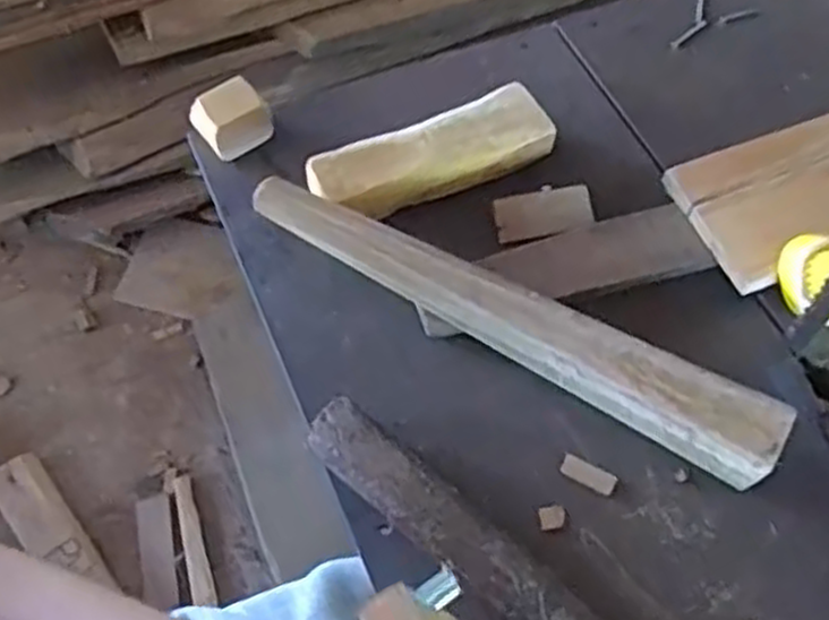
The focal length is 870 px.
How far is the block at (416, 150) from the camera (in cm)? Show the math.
Edge pixels: (315, 195), (544, 110)
Actual size ≈ 17.8 cm
Apparent size = √((544 − 315)² + (195 − 110)²) = 244 px
Distance from the camera = focal length × actual size ÷ apparent size = 870 × 17.8 ÷ 244 = 63.5 cm
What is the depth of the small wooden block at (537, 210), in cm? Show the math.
Edge pixels: (495, 224), (591, 200)
Actual size ≈ 7.2 cm
Apparent size = √((591 − 495)² + (224 − 200)²) = 99 px
Distance from the camera = focal length × actual size ÷ apparent size = 870 × 7.2 ÷ 99 = 63.3 cm
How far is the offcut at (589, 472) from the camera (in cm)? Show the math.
Edge pixels: (562, 461), (615, 489)
Actual size ≈ 3.7 cm
Apparent size = √((615 − 562)² + (489 − 461)²) = 60 px
Distance from the camera = focal length × actual size ÷ apparent size = 870 × 3.7 ÷ 60 = 53.6 cm
